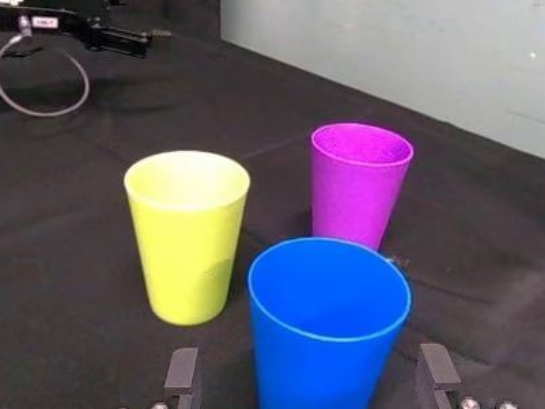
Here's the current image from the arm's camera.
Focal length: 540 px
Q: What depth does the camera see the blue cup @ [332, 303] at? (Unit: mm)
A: About 247 mm.
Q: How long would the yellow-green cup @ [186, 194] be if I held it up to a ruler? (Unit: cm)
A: About 9.6 cm.
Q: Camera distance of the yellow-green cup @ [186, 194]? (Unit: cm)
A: About 30.8 cm.
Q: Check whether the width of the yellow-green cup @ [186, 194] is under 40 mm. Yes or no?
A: No.
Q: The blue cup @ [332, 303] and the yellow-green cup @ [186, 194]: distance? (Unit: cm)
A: About 11.1 cm.
